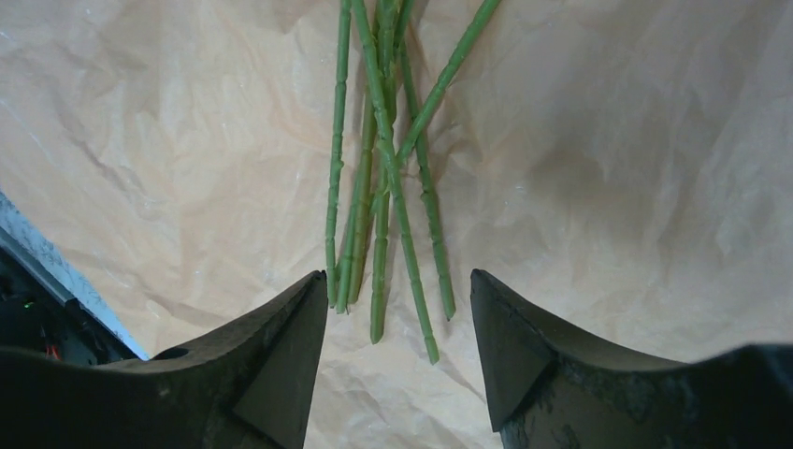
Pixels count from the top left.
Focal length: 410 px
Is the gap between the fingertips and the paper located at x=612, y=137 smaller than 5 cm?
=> no
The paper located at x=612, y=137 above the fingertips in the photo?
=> yes
